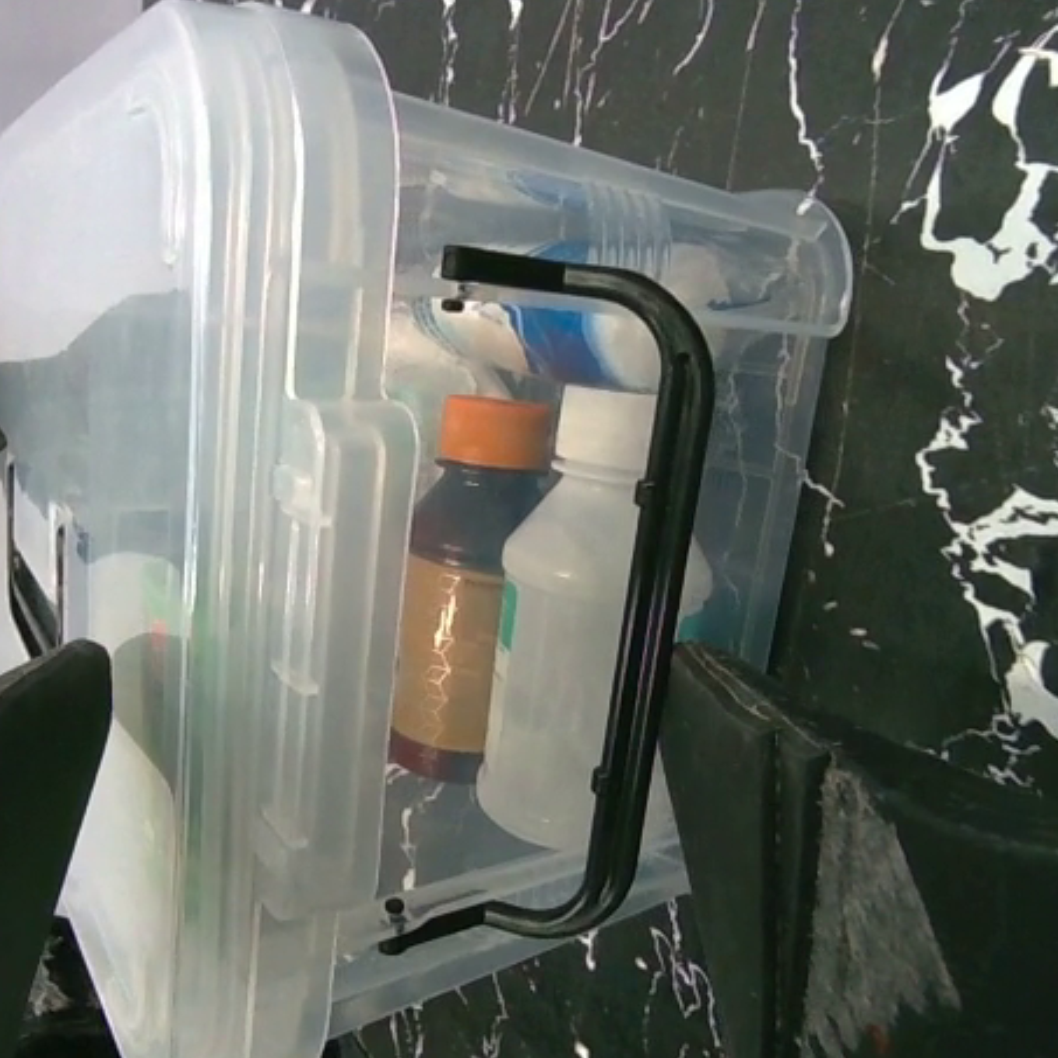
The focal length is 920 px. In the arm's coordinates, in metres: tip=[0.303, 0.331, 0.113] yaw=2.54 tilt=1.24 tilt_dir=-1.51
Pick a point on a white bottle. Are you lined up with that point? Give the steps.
White bottle: at (568, 554)
Where the gripper would land if it went straight down: (383, 656)
Gap right in the picture ≈ 0.016 m
Gap up in the picture ≈ 0.017 m
Picture right, in the arm's axes = (cos(yaw), sin(yaw)) = (cos(2.54), sin(2.54)) = (-0.824, 0.566)
Picture up, in the arm's axes = (-sin(yaw), cos(yaw)) = (-0.566, -0.824)
Move = gap right * picture right + gap up * picture up = 0.016 * (-0.824, 0.566) + 0.017 * (-0.566, -0.824) = (-0.023, -0.005) m
New position = tip + move = (0.303, 0.331) + (-0.023, -0.005) = (0.280, 0.326) m
Distance to move = sqrt((-0.023)^2 + (-0.005)^2) = 0.024 m
Lined up (within 0.02 m)? 0.024 >= 0.02, so no
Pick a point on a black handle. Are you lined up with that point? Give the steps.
Black handle: at (669, 491)
Where the gripper would land if it went straight down: (383, 656)
Gap right in the picture ≈ 0.039 m
Gap up in the picture ≈ 0.027 m
Picture right, in the arm's axes = (cos(yaw), sin(yaw)) = (cos(2.54), sin(2.54)) = (-0.824, 0.566)
Picture up, in the arm's axes = (-sin(yaw), cos(yaw)) = (-0.566, -0.824)
Move = gap right * picture right + gap up * picture up = 0.039 * (-0.824, 0.566) + 0.027 * (-0.566, -0.824) = (-0.047, 0.000) m
New position = tip + move = (0.303, 0.331) + (-0.047, 0.000) = (0.256, 0.331) m
Distance to move = sqrt((-0.047)^2 + 0.000^2) = 0.047 m
Lined up (within 0.02 m)? 0.047 >= 0.02, so no
